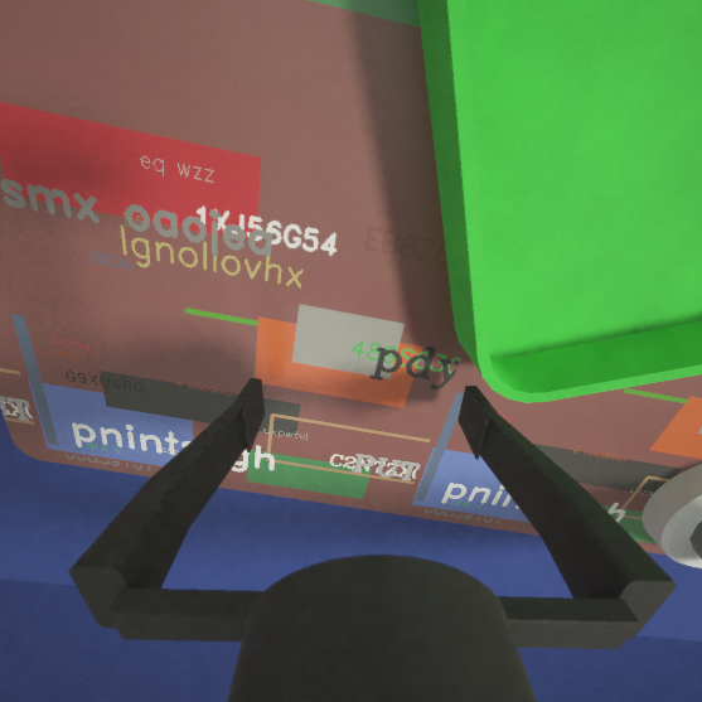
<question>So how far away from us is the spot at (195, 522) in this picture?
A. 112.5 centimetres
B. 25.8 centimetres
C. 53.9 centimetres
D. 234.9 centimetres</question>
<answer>B. 25.8 centimetres</answer>
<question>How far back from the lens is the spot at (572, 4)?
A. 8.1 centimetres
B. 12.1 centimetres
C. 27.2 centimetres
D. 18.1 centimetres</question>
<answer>B. 12.1 centimetres</answer>
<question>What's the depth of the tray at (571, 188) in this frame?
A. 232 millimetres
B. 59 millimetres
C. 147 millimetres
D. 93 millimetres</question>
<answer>C. 147 millimetres</answer>
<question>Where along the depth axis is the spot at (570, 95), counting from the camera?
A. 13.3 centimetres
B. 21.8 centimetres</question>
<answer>A. 13.3 centimetres</answer>
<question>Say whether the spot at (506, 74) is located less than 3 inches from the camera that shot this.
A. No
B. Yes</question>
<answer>A. No</answer>
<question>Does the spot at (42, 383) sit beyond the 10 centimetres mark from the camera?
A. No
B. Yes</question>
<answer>B. Yes</answer>
